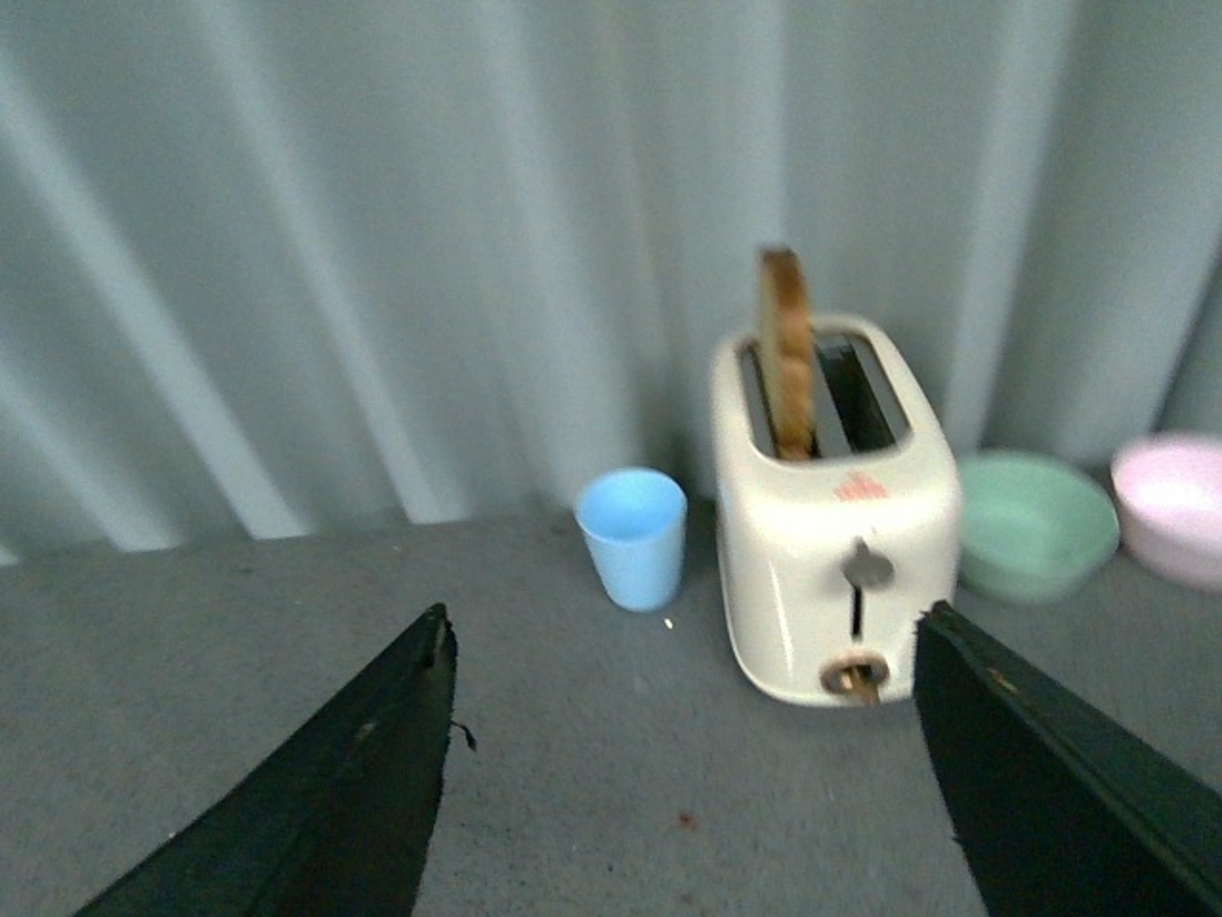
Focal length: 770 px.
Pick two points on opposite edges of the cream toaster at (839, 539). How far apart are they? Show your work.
True span ≈ 25.1 cm
Edges: (830, 314), (847, 705)
Span in pixels = √((847 - 830)² + (705 - 314)²) = 391 px
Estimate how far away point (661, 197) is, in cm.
51.8
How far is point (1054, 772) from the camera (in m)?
0.072
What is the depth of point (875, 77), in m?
0.462
